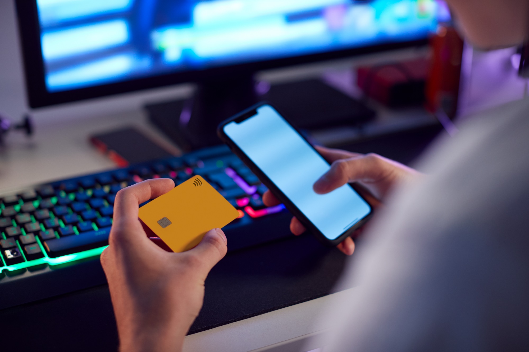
Please check if the yellow credit card at (187, 214)'s width goes beyond 2 inches.
Yes.
Order the monitor stand at (246, 93) and the yellow credit card at (187, 214) by distance to the camera: which is closest?
The yellow credit card is closest.
Can you tell how far the smartphone at (293, 172) is from the camera?
It's roughly 26.9 inches from the lens.
How long would the smartphone at (293, 172) be if I held it up to a ruler?
5.9 inches.
What's the biggest dimension of the black phone case at (275, 188)?
5.8 inches.
Measure longest side of the monitor stand at (246, 93).
I make the monitor stand at (246, 93) about 10.4 inches.
